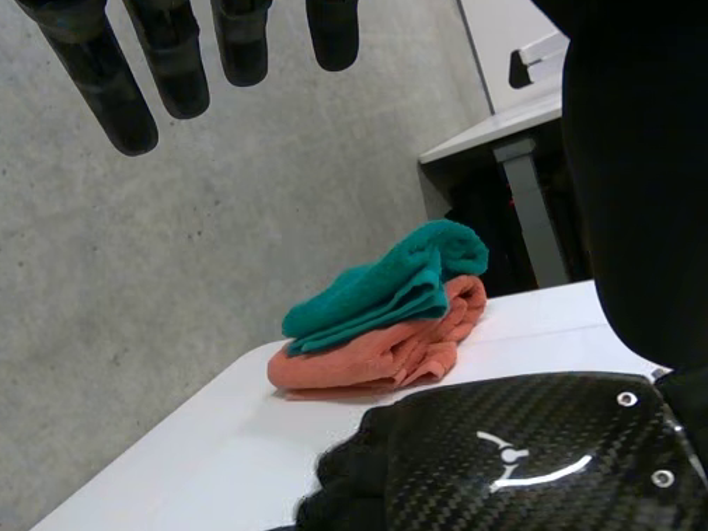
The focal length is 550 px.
For this image, determine the depth of point (433,296). approx. 54 centimeters
Straight-line distance, point (516,30) to point (432,458)? approx. 234 centimeters
Find the distance between point (516,30) and the camera. approx. 220 centimeters
